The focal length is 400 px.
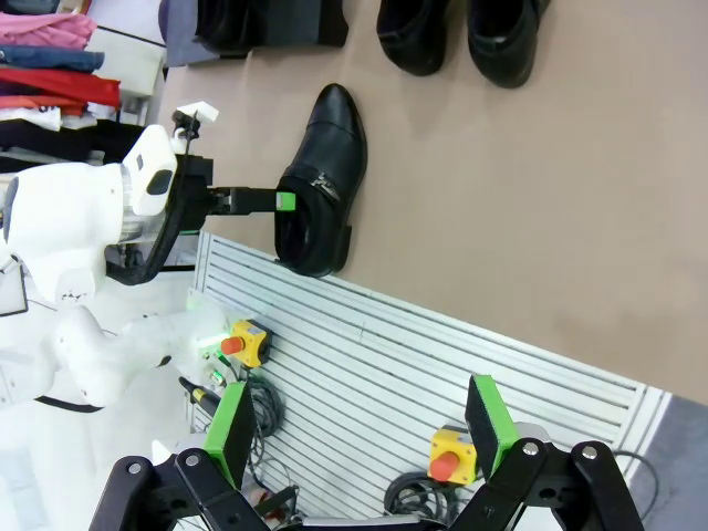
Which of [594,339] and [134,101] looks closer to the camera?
[594,339]

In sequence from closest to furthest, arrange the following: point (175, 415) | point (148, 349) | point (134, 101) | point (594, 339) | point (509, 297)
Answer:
1. point (594, 339)
2. point (509, 297)
3. point (148, 349)
4. point (175, 415)
5. point (134, 101)

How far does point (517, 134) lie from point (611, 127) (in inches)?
4.51

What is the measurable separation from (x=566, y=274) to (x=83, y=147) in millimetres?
1934

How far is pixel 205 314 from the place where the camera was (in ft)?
2.96

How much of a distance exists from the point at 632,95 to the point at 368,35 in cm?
37.7

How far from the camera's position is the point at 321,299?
2.556 feet

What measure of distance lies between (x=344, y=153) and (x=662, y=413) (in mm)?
596

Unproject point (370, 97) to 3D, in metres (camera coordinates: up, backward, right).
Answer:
(0.249, -0.535, 0.023)

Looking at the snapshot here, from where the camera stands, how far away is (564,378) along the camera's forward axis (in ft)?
1.74

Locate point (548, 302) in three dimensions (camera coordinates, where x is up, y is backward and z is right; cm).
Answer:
(-3.4, -42.2, 22.1)

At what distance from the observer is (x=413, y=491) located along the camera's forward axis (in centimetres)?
65.8

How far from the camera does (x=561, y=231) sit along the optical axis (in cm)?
40.9

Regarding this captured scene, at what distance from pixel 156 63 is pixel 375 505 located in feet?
10.39

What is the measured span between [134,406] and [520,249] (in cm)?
118.2

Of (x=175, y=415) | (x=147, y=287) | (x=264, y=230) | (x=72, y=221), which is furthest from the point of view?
(x=175, y=415)

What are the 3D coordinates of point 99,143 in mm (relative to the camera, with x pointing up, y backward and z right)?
(622, -1585, -1223)

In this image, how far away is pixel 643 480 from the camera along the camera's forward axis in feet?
1.47

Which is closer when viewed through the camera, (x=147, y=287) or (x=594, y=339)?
(x=594, y=339)

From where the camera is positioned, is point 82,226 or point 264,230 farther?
point 264,230

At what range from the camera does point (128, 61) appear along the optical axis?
2342mm

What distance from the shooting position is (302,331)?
0.81 metres

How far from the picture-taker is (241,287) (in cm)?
90.9
